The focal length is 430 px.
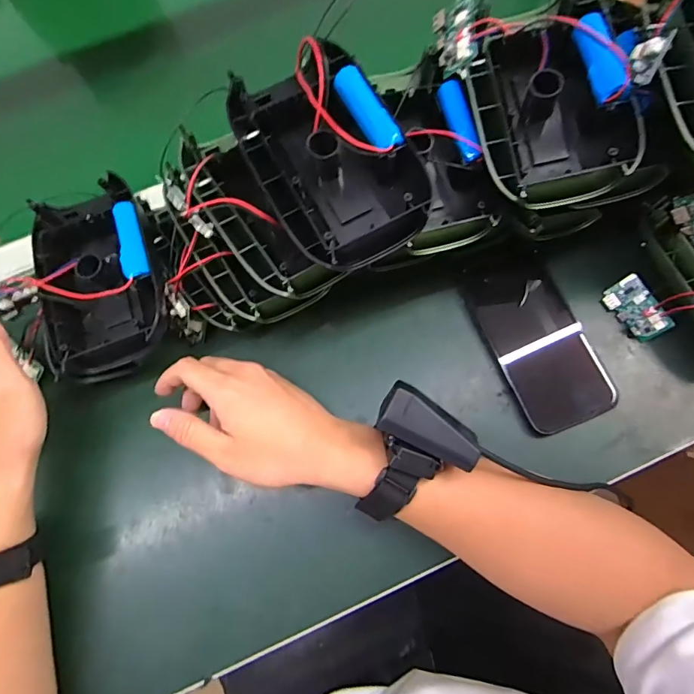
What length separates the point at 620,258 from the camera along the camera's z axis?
14.58 inches

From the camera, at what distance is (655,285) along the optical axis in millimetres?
350

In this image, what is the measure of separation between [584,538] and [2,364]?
407 mm

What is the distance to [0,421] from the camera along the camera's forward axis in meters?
0.310

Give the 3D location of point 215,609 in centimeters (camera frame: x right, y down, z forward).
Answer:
(-10.1, 20.5, 34.0)

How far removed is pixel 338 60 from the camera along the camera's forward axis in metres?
0.294

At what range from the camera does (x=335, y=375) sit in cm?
38.6

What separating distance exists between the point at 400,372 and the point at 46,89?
0.570 m

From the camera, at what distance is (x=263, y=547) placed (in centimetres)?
35.2

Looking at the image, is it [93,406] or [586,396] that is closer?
[586,396]

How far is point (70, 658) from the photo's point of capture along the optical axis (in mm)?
337

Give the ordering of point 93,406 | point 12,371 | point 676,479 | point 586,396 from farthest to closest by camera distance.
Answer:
point 676,479 > point 93,406 > point 586,396 > point 12,371

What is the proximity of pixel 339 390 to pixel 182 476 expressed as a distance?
0.152m

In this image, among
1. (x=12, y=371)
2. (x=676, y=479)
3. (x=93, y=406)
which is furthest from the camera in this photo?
(x=676, y=479)

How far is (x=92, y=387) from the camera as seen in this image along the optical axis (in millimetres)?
397

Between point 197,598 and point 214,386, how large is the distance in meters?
0.174

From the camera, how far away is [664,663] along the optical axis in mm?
230

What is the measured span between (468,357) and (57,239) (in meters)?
0.359

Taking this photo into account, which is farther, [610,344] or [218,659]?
[610,344]

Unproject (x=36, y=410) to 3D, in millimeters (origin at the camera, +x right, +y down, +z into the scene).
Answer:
(-223, 46, 323)

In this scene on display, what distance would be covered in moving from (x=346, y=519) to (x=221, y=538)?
4.04 inches

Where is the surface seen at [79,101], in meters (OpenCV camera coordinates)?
(-0.342, -0.316, 0.573)
